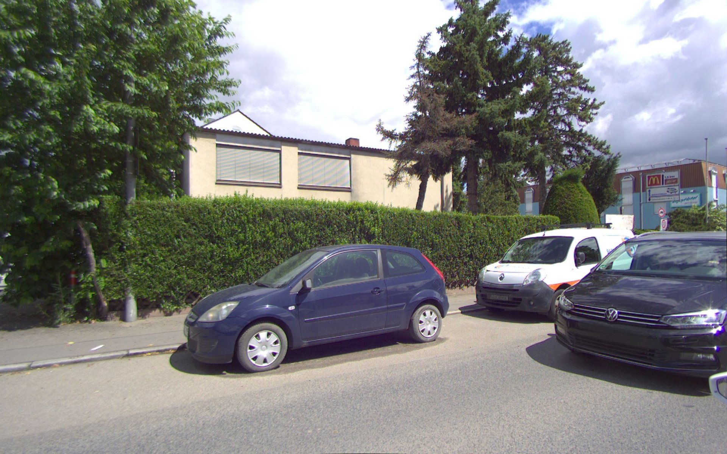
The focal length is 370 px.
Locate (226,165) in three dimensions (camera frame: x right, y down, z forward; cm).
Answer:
(-627, -276, 1669)

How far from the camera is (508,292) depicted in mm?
7198

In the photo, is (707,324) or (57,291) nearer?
(707,324)

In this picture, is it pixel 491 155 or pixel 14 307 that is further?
pixel 491 155

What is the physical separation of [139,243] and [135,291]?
84 centimetres

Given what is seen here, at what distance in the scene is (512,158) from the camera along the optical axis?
14.8 meters

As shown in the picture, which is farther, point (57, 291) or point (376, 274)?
point (57, 291)

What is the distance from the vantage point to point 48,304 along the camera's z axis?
752cm

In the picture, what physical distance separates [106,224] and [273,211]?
298 centimetres

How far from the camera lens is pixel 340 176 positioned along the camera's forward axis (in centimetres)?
1949

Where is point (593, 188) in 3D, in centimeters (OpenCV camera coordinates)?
(1117, -196, 1834)

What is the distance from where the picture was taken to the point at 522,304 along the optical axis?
699 cm

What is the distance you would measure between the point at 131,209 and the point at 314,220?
11.6 ft

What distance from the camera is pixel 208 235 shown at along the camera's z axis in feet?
24.3

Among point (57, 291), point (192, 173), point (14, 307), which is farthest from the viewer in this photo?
point (192, 173)

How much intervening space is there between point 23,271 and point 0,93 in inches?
111

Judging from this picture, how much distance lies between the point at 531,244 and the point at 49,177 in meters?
9.99

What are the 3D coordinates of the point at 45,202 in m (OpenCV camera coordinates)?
(-5.16, -0.41, 6.00)

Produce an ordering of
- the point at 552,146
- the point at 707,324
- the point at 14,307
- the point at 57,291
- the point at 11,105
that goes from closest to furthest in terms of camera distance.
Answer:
1. the point at 707,324
2. the point at 11,105
3. the point at 57,291
4. the point at 14,307
5. the point at 552,146

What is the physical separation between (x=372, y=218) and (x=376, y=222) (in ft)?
0.49

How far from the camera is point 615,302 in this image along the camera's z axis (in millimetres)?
4729

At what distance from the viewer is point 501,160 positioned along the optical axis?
13.2m

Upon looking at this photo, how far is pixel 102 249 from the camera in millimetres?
6529
